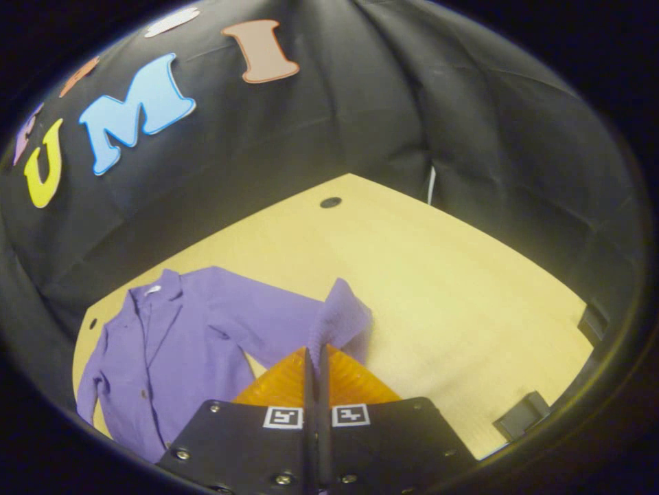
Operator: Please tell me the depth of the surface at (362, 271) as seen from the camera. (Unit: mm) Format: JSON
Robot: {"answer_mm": 330}
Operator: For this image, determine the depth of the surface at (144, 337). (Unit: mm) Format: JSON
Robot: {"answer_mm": 271}
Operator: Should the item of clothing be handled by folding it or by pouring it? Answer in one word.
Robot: Folding
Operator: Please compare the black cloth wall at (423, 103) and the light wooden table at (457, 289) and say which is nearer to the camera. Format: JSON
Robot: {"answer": "light wooden table"}
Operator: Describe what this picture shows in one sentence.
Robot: A gripper with orange fingers is at one end of a purple jacket's sleeve on a light wooden table, with black cloth and colourful letters behind it.
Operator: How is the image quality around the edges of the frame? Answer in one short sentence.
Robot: The edges are dark and the view is curved, like a fisheye lens.
